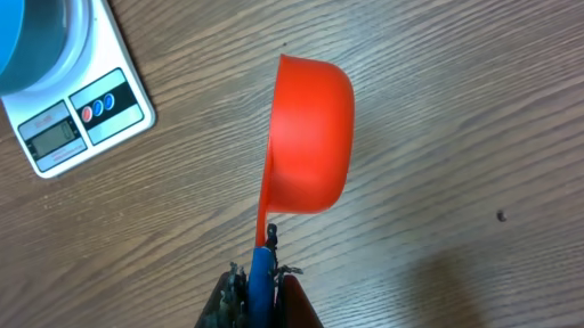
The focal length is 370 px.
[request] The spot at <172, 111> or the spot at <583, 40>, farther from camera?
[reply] The spot at <172, 111>
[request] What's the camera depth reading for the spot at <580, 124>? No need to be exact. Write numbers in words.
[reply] Two hundred ninety-two millimetres
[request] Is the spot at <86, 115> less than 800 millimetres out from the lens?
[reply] Yes
